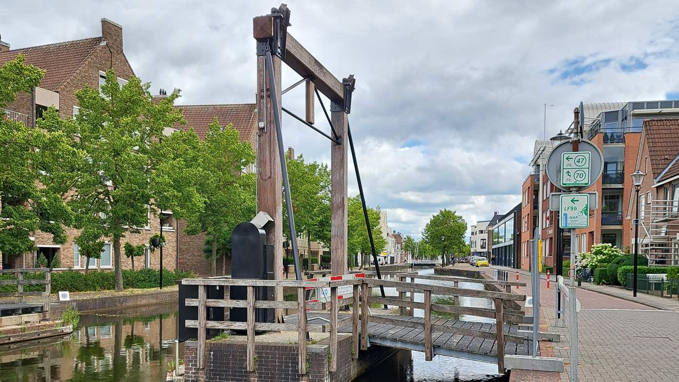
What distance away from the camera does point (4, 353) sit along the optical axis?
1352 centimetres

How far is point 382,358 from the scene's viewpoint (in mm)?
12406

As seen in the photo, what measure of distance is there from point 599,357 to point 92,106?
23288mm

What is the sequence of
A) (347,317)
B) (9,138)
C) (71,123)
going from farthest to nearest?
(71,123) → (9,138) → (347,317)

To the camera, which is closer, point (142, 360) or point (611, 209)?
point (142, 360)

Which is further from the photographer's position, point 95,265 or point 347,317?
point 95,265

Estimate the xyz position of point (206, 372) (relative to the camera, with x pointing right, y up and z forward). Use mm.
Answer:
(-1975, -2699, 8906)

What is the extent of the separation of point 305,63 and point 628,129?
4467 cm

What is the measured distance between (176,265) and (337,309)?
32.7 metres

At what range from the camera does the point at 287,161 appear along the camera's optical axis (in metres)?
44.1

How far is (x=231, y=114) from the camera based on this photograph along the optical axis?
52062mm

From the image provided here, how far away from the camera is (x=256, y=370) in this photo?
8742mm

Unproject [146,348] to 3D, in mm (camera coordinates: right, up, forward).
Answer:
(-4613, -3761, 14336)

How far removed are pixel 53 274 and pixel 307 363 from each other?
19.6 meters

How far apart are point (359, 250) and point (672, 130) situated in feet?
127

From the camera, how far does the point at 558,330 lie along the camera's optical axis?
1346 centimetres

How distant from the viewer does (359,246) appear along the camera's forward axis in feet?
204

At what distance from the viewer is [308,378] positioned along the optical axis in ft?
28.2

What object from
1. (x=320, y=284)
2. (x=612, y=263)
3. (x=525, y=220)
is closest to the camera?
(x=320, y=284)

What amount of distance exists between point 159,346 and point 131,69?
26369 millimetres

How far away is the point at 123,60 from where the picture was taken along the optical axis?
118 feet

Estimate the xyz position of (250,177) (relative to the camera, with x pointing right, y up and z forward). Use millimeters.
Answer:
(-5459, 857, 36969)

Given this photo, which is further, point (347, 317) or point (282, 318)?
point (347, 317)
